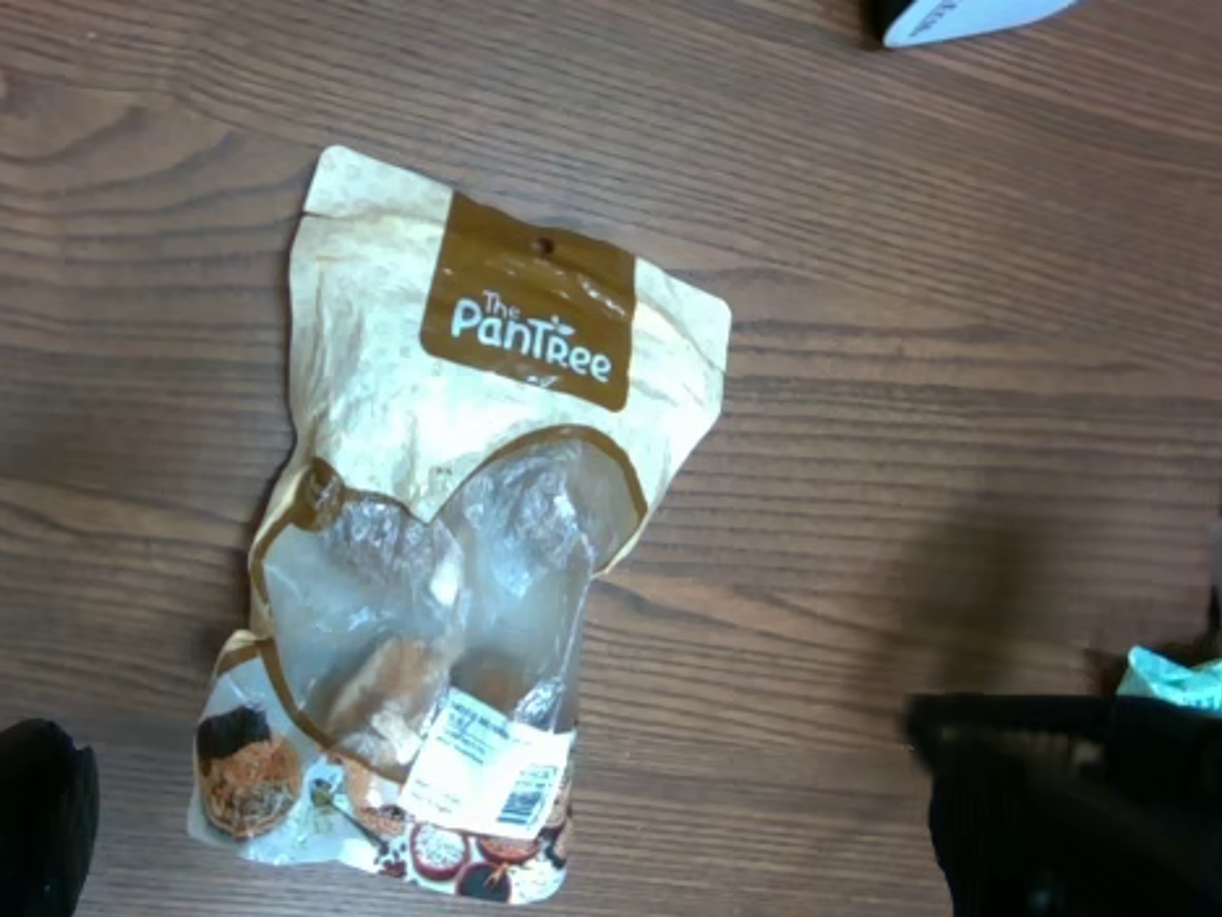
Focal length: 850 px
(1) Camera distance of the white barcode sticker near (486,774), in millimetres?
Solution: Around 266 mm.
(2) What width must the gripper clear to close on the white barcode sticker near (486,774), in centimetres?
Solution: Around 4.4 cm.
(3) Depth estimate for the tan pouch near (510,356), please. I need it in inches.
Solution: Around 10.3 in.
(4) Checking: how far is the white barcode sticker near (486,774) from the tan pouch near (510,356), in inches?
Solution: Around 5.1 in.
